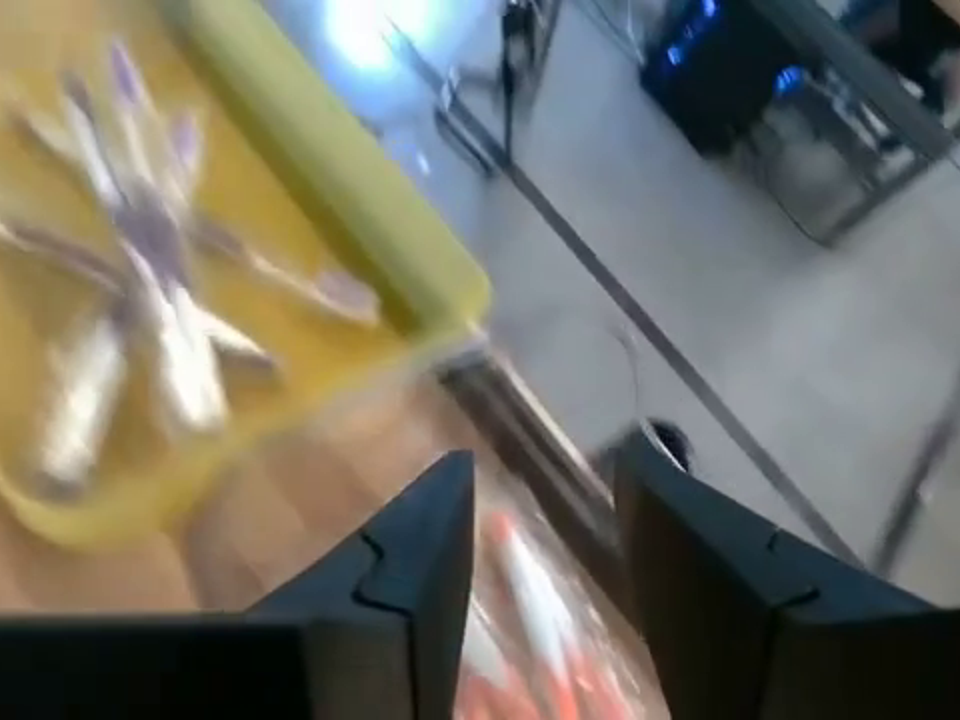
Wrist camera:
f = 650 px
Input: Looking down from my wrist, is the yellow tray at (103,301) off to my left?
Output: Yes.
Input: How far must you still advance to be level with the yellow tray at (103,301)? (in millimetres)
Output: 154 millimetres.
